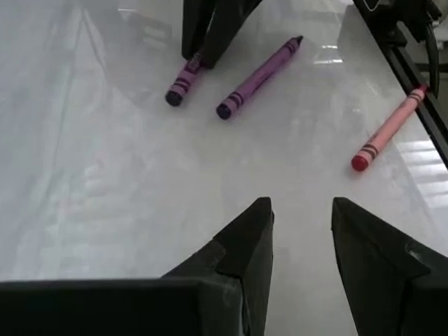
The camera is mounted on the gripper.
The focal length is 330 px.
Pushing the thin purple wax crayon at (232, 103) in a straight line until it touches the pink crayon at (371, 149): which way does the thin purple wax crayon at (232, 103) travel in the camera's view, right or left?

right

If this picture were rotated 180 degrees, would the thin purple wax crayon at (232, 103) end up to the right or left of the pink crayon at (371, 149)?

right

